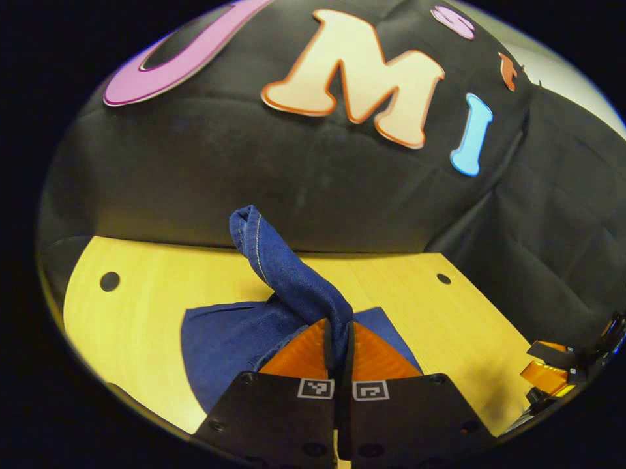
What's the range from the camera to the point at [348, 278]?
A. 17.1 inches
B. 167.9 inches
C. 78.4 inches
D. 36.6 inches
A. 17.1 inches
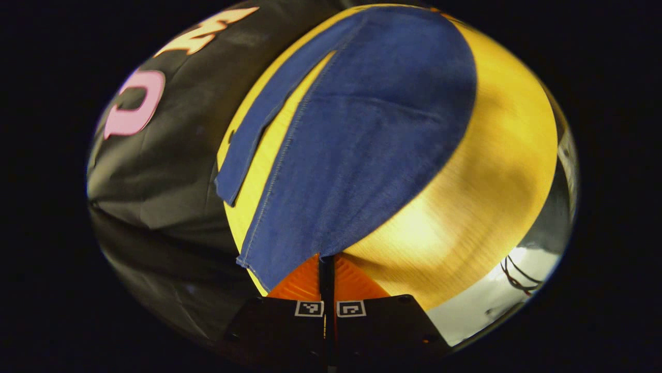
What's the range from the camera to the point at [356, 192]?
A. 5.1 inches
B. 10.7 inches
A. 5.1 inches
